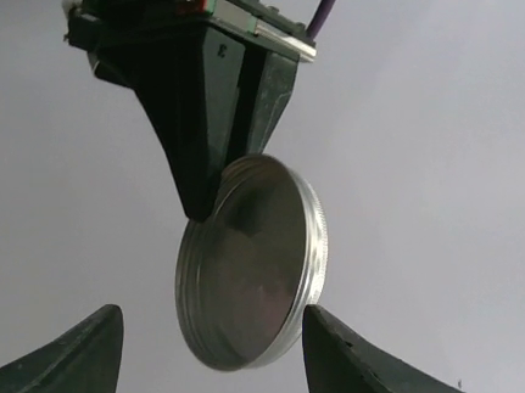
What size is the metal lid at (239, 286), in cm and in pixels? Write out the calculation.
Real size ≈ 8.3 cm
Endpoints: (203, 361), (296, 174)
Apparent size = √((296 - 203)² + (361 - 174)²) = 209 px
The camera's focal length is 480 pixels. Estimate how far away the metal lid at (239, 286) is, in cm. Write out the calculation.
Depth = focal length · real size / apparent size = 480 · 8.3 / 209 = 19.1 cm
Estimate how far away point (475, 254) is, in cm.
68.1
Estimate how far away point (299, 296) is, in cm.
16.1
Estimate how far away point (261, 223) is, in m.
0.189
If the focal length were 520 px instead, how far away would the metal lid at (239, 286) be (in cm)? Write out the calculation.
Depth = focal length · real size / apparent size = 520 · 8.3 / 209 = 20.7 cm
